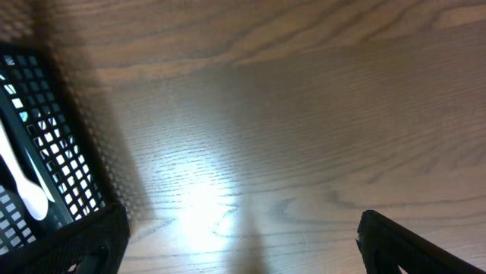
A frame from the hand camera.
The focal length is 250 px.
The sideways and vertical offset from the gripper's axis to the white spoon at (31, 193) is 10.1 in to the left and 4.6 in down.
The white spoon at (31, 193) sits 12.9 in from the gripper's fingertips.
